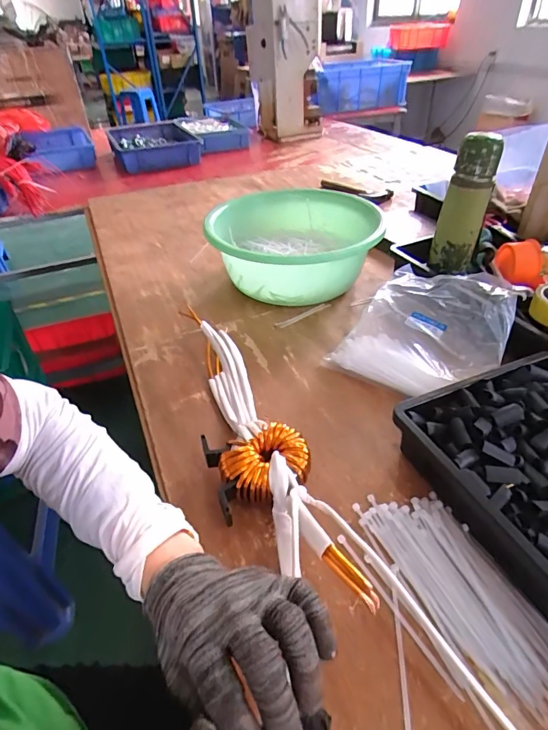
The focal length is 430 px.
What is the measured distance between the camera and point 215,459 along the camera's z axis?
1.520ft

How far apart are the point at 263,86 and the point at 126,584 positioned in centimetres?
178.7

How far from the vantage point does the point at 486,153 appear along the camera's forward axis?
0.616 metres

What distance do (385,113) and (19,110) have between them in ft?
5.384

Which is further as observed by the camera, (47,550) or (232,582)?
(47,550)

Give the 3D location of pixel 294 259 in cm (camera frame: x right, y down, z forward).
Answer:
(3.0, -15.7, 63.4)

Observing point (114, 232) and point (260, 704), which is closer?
point (260, 704)

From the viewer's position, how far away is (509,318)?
575 mm

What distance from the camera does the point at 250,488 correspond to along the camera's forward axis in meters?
0.423

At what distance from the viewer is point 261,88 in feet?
5.393

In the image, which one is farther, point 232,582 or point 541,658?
point 541,658

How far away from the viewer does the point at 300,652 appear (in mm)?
246

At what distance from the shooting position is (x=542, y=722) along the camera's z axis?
302 mm

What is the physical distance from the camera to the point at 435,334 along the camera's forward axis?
0.607 metres

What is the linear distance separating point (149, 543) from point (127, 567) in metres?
0.023

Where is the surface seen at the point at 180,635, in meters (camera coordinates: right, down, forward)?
(-0.056, 0.162, 0.254)

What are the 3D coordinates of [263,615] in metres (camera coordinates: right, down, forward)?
(-0.006, 0.153, 0.260)

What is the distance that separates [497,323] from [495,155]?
24.8cm

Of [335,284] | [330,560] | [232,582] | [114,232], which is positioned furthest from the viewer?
[114,232]

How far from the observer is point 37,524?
1.002 metres

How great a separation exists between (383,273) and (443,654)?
0.637 metres

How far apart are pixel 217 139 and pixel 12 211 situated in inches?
32.56

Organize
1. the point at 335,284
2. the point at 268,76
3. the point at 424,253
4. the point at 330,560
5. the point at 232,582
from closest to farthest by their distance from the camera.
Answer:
the point at 232,582 → the point at 330,560 → the point at 335,284 → the point at 424,253 → the point at 268,76
